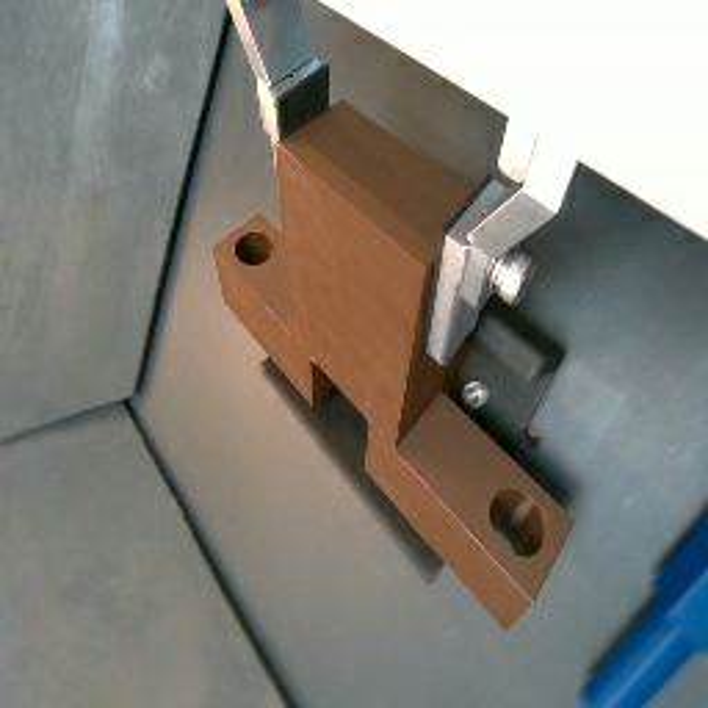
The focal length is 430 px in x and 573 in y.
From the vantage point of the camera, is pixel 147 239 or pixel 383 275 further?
pixel 147 239

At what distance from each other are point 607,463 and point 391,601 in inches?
4.82

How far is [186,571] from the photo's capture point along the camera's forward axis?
31.9 centimetres

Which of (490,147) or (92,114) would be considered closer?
(490,147)

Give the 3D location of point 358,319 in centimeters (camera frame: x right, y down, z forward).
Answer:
(0.4, -0.8, 14.3)

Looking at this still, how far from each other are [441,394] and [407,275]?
0.235ft

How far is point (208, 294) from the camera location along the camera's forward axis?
12.52 inches

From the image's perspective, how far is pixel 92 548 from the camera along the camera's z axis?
1.092 feet

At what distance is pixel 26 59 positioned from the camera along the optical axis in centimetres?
29.1

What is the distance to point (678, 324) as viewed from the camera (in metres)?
0.156

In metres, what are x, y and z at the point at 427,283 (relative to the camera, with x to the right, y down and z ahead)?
(0.022, -0.014, 0.115)

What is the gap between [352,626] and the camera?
250 millimetres

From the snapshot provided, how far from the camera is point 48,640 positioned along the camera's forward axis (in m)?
0.307

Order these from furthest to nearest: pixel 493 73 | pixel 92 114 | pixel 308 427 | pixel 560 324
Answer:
1. pixel 92 114
2. pixel 308 427
3. pixel 560 324
4. pixel 493 73

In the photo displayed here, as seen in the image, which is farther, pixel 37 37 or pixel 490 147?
pixel 37 37

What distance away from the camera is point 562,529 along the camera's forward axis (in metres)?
0.151

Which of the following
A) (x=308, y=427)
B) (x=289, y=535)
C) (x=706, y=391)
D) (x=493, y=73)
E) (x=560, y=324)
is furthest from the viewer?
(x=289, y=535)

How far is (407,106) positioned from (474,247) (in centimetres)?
14.0

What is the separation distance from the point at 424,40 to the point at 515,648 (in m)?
0.196

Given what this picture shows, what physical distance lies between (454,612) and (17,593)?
1.067ft

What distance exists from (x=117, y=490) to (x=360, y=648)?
227 millimetres

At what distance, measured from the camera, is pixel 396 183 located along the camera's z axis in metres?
0.127

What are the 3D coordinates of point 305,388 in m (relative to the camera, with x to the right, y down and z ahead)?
(-0.019, 0.012, 0.202)
